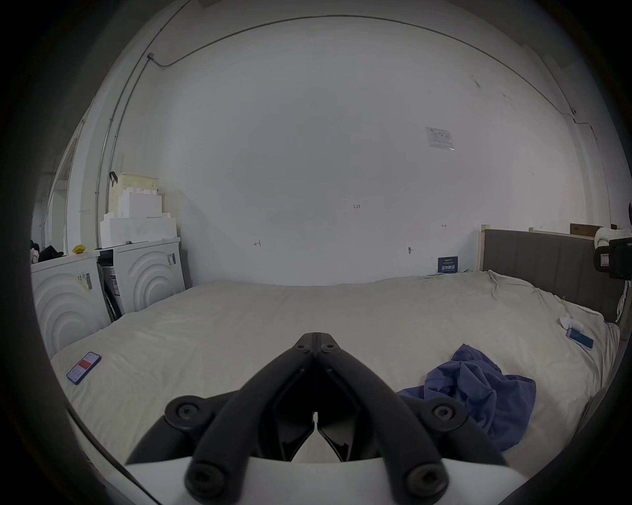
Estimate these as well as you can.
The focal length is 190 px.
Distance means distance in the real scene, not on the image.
Pixel 402,166 lies at a distance from pixel 176,155 of about 69.5 in.
The estimated depth of pixel 475,234 from the camera is 41.4 in.
From the lens, pixel 269,115 is about 41.7 in away.
Along the camera's viewing axis, pixel 176,155 is 45.2 in out.
